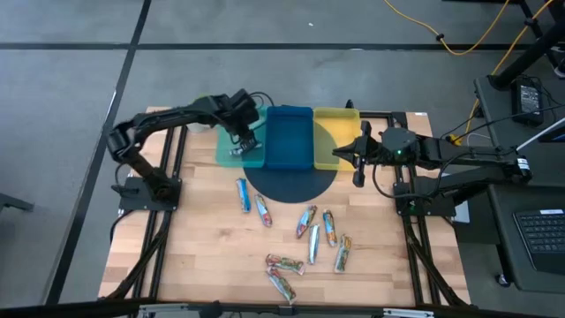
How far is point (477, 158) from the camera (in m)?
0.676
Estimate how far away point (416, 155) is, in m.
0.673
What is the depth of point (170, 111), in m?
0.729
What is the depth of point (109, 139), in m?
0.690
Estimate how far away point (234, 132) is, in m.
0.930
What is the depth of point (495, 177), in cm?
75.2
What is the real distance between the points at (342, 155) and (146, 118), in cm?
52.1
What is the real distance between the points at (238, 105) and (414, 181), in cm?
61.8
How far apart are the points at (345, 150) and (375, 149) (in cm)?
9.9
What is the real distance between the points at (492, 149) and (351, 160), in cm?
33.5
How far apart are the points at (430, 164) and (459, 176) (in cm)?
22.9
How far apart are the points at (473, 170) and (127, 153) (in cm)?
93.9
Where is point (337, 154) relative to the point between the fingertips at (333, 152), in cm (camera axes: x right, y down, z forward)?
0.9, 0.5, -1.8
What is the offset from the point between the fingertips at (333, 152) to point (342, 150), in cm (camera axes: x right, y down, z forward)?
2.3, -0.5, -1.2
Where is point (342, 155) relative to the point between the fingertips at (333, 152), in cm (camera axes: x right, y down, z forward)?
2.0, 0.8, -2.8
